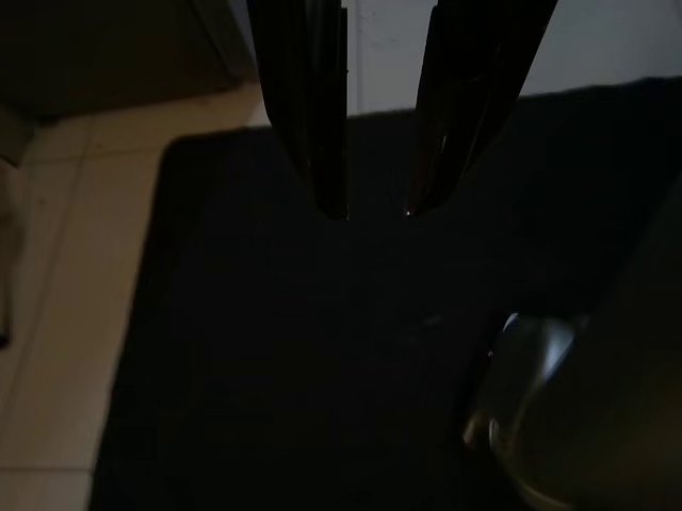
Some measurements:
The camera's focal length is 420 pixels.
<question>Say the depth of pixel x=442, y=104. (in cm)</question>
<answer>About 7.5 cm.</answer>
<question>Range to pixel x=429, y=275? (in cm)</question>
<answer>Pixel x=429, y=275 sits about 63.2 cm away.</answer>
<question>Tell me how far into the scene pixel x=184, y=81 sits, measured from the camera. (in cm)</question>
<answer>Pixel x=184, y=81 sits about 86.1 cm away.</answer>
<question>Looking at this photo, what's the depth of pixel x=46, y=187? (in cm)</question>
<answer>The camera is 89.1 cm from pixel x=46, y=187.</answer>
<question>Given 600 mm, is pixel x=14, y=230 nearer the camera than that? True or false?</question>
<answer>false</answer>
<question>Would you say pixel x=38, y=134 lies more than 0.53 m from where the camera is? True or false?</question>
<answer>true</answer>
